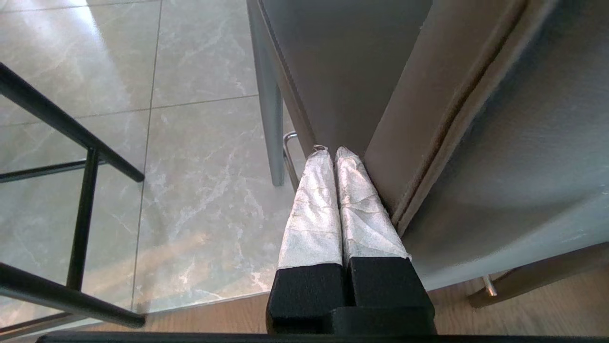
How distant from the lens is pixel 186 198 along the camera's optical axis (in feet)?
2.673

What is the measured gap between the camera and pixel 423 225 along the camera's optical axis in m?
0.113

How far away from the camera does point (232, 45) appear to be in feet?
3.708

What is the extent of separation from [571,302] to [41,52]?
5.799ft

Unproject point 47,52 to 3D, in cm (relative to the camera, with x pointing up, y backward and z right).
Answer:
(44.0, -109.4, -92.6)

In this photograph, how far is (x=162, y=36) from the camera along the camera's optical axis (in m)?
1.152

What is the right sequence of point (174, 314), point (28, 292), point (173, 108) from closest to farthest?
point (28, 292), point (174, 314), point (173, 108)

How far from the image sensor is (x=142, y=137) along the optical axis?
91.3cm

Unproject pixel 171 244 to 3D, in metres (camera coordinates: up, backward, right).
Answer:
(-0.170, -0.751, -0.329)

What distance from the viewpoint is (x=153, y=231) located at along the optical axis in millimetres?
767

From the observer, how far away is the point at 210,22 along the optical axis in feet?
3.937

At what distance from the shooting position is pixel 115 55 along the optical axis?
109.3 centimetres

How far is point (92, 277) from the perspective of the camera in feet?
2.318

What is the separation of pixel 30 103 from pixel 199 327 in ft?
1.732

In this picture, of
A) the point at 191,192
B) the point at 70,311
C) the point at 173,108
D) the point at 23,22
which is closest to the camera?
the point at 70,311

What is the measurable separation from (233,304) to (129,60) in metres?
0.925

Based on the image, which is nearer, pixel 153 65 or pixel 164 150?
pixel 164 150

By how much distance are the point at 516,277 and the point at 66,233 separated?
98.6 cm

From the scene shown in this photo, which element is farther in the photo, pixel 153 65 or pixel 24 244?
pixel 153 65

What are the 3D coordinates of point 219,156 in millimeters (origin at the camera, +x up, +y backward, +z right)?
(54, -885, -247)

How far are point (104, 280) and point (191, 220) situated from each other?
0.754 ft

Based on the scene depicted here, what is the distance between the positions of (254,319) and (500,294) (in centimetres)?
50.2

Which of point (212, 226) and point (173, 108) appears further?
point (173, 108)
